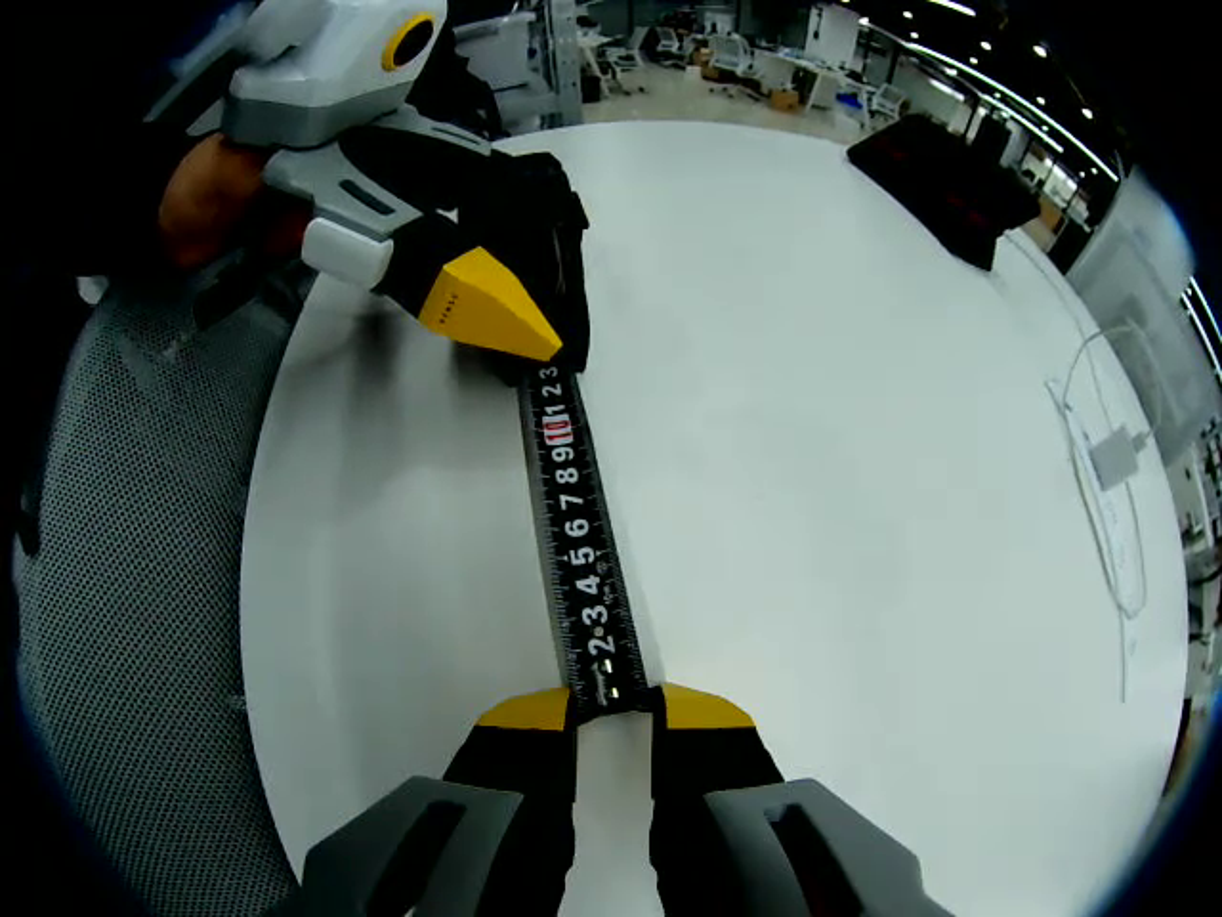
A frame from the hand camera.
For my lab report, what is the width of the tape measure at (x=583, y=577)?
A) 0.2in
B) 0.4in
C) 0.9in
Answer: C
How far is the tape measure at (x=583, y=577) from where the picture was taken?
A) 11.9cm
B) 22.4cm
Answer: A
